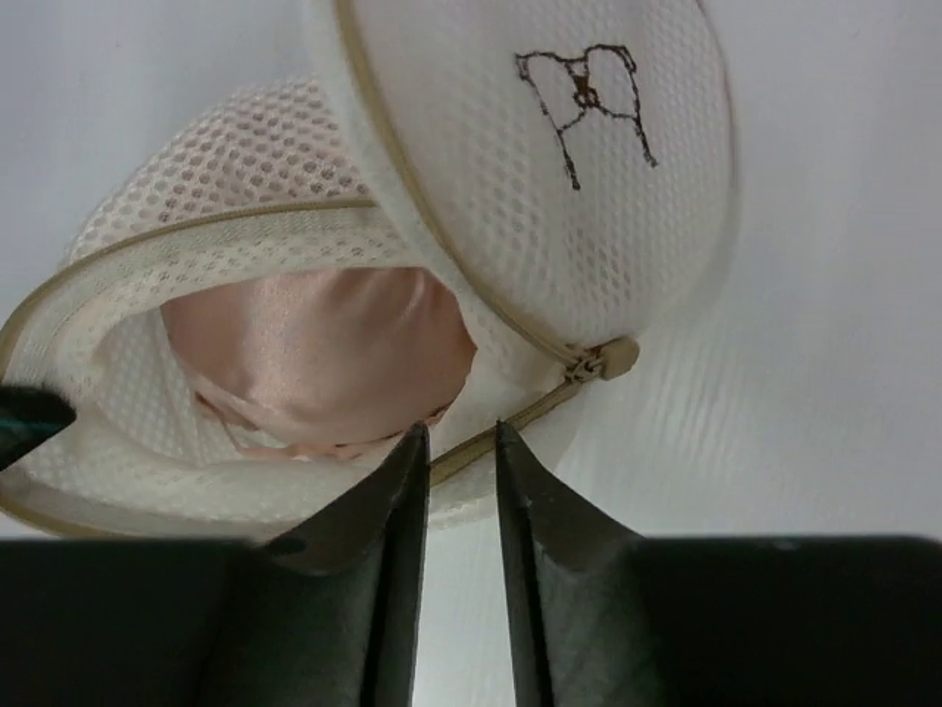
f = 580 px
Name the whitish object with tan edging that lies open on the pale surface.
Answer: It is a mesh zippered bag, like those used for washing delicates.
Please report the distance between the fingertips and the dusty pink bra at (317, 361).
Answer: 52 mm
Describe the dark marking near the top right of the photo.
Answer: It is a thin, dark line design resembling a simple outline of a garment, with two rounded tops and two lines running down.
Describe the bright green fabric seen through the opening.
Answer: The fabric seen through the opening is not bright green but a smooth, slightly shiny dusty pink.
